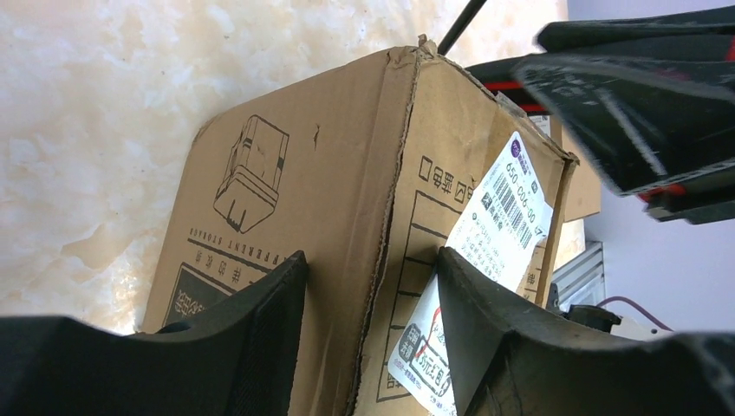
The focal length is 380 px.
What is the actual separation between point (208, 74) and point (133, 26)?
61 millimetres

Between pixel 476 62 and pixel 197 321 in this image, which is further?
pixel 476 62

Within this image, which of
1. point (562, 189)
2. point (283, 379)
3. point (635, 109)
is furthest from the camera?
point (562, 189)

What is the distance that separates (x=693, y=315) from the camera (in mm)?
699

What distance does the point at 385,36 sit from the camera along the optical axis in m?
0.433

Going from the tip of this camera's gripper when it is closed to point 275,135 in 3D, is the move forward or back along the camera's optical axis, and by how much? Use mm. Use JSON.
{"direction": "forward", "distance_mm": 40}

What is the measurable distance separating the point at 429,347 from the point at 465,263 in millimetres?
44

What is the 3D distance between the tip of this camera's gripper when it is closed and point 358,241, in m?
0.021

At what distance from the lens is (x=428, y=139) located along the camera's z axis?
14.1 cm

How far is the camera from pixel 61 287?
26.6cm

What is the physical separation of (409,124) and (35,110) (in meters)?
0.275

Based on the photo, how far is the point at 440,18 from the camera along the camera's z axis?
488mm

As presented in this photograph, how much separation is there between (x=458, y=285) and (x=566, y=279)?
70.6cm

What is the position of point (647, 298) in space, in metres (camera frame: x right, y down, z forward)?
(0.559, 0.185, 0.758)

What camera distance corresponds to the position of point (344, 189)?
0.142m

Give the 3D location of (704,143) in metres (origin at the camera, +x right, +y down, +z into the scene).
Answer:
(0.132, -0.026, 0.148)

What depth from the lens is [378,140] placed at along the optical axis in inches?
5.41

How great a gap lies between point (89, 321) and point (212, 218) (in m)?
0.151

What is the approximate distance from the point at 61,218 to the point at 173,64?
14.4 centimetres

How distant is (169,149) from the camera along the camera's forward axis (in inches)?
11.97

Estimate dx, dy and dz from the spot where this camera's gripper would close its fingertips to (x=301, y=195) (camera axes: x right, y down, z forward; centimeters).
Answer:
(-3.1, -2.5, 1.1)

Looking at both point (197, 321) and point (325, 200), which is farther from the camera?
point (325, 200)

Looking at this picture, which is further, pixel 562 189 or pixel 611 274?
pixel 611 274

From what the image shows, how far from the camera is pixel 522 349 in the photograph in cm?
6.6

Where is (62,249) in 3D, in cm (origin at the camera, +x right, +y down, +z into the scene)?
(-22.3, 2.9, 26.6)

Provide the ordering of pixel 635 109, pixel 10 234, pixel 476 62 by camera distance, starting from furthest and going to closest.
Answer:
1. pixel 476 62
2. pixel 10 234
3. pixel 635 109

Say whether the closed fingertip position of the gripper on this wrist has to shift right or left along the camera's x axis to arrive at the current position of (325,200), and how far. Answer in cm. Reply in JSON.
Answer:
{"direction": "left", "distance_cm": 1.9}
